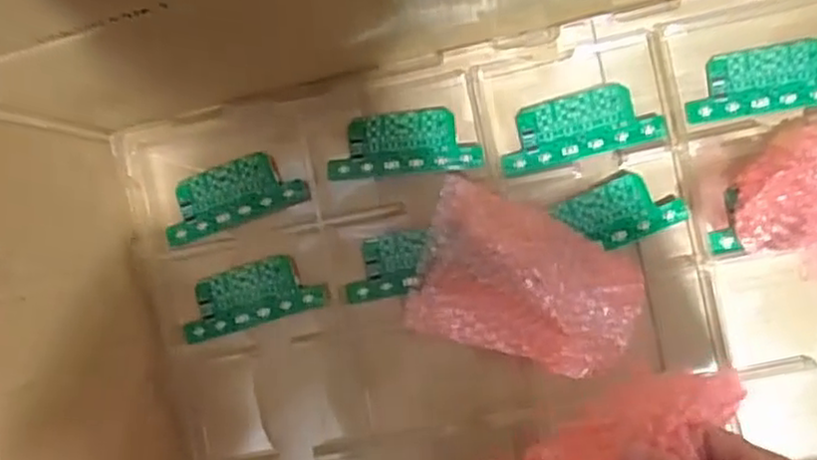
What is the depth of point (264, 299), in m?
0.66
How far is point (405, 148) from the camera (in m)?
0.64
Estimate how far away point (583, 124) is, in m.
0.62
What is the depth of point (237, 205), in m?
0.65
